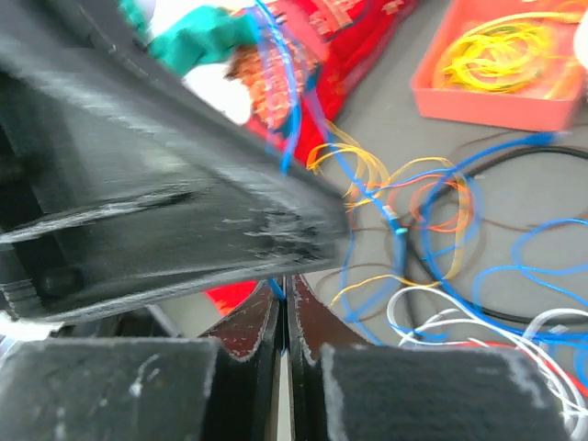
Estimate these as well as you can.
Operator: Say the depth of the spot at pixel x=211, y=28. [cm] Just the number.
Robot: 42.5
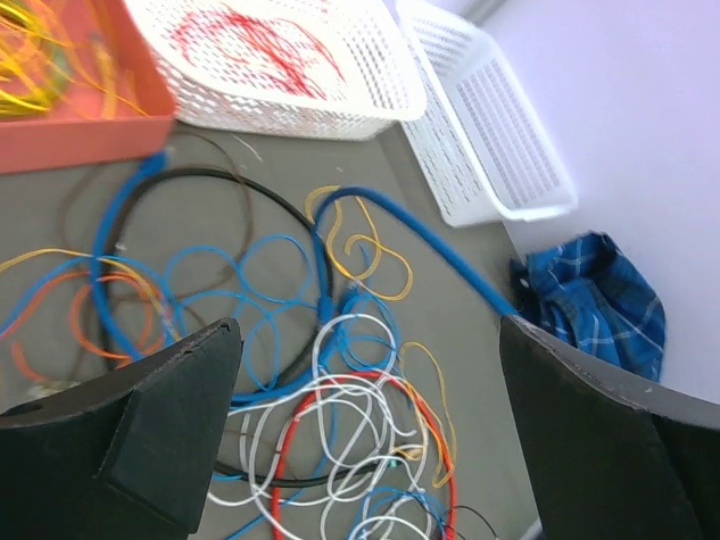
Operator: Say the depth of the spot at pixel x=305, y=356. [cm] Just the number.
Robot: 41.5
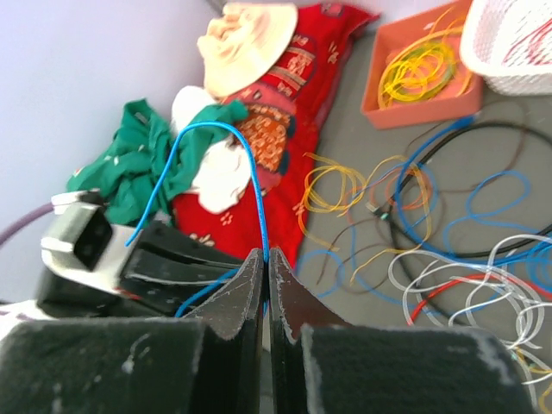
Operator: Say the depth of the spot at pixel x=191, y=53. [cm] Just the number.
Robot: 86.5
